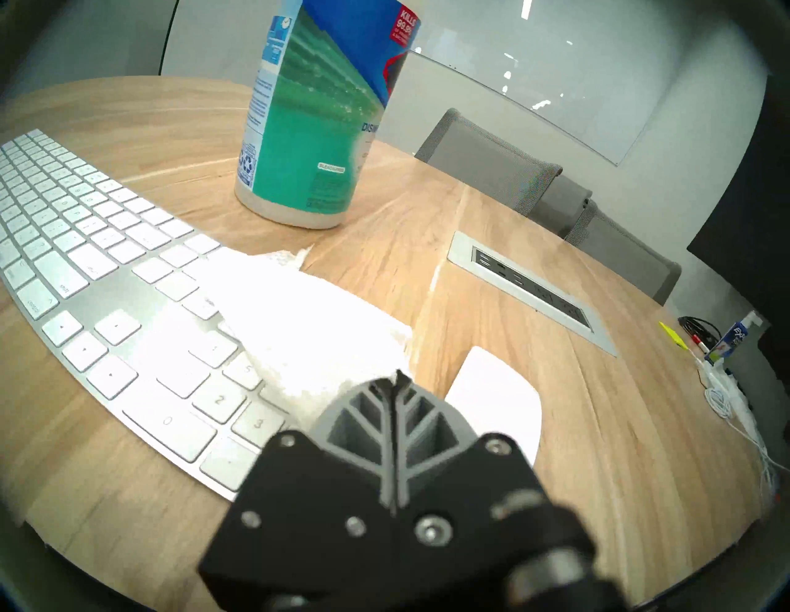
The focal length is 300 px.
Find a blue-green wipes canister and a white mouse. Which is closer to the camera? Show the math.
Blue-green wipes canister: at (316, 119), depth ≈ 20.3 cm
White mouse: at (495, 397), depth ≈ 17.2 cm
Comparison: 17.2 < 20.3
Closer: white mouse
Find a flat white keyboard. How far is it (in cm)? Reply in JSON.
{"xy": [106, 273], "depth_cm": 13.1}
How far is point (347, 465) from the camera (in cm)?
6.8
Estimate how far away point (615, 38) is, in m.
1.61
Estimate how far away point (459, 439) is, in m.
0.08
